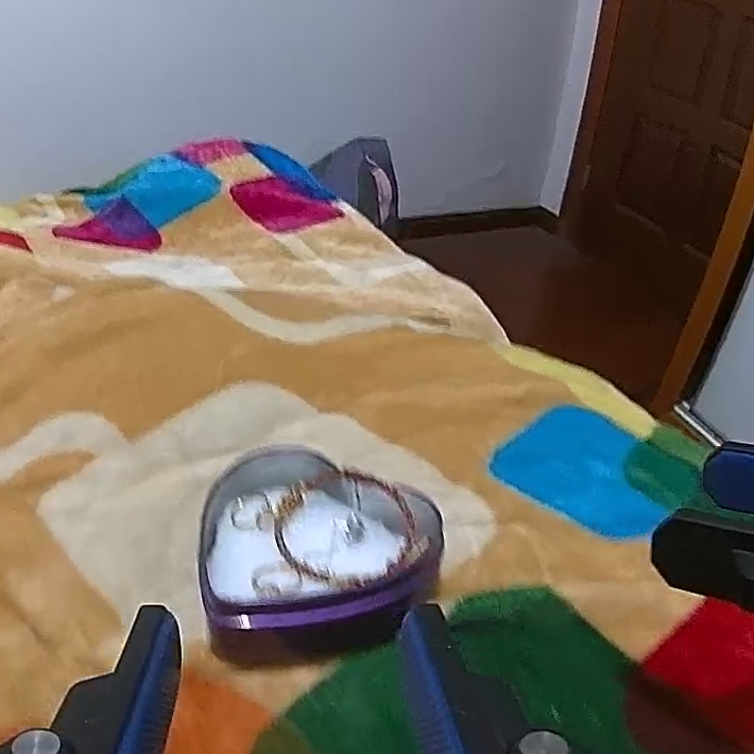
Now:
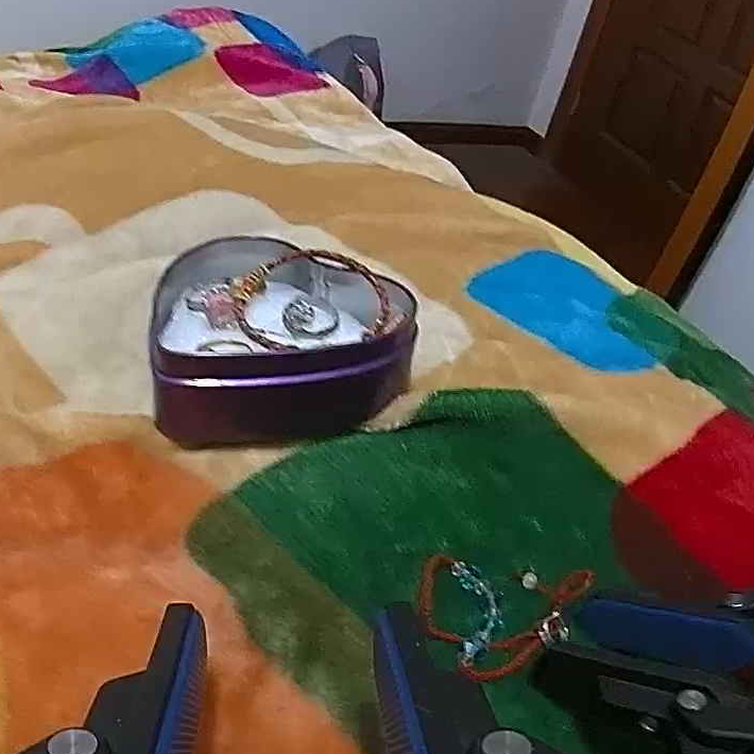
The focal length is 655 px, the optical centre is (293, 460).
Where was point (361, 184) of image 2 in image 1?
[384, 354]
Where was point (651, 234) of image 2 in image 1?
[674, 302]
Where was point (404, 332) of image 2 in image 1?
[430, 555]
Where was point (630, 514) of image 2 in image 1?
[643, 693]
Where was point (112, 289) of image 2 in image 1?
[157, 504]
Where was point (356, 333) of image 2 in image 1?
[385, 559]
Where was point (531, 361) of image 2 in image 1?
[552, 543]
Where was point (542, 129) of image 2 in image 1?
[555, 206]
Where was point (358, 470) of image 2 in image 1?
[395, 681]
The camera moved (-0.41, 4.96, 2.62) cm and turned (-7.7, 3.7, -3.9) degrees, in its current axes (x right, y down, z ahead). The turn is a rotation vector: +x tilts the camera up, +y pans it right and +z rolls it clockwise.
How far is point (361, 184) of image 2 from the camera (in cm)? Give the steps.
In image 1: (384, 354)
Lens distortion: too large to triangulate
Depth ≈ 36.6 cm
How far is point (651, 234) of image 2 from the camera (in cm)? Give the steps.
In image 1: (674, 302)
Lens distortion: too large to triangulate
Depth ≈ 170.3 cm
